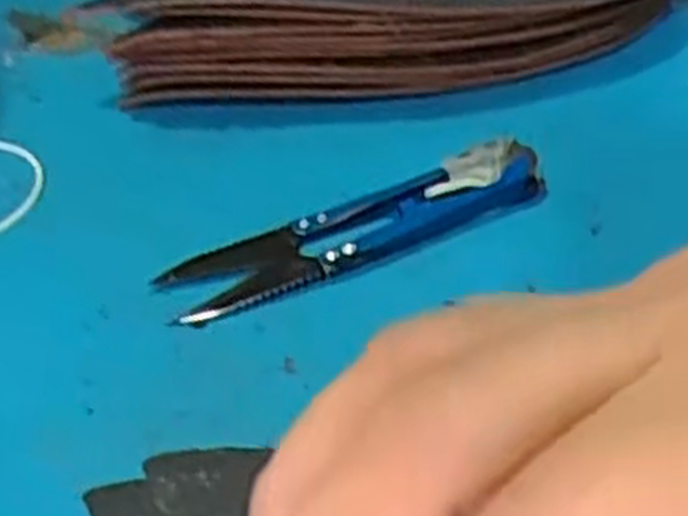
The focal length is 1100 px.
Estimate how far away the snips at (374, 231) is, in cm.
28.7
